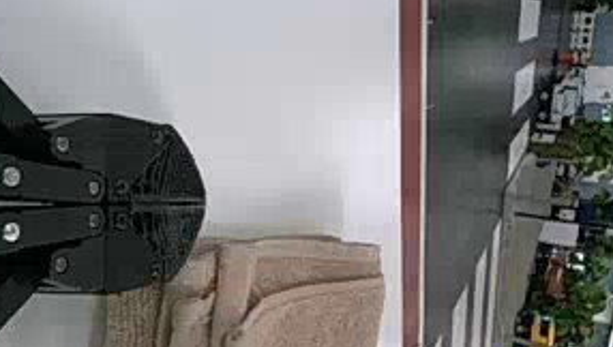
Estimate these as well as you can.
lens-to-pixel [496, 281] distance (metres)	6.27
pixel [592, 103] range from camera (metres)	12.11
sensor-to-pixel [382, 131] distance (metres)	0.44
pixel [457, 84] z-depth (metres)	3.65
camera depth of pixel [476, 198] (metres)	4.72
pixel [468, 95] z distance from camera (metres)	4.00
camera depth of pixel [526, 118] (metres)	7.33
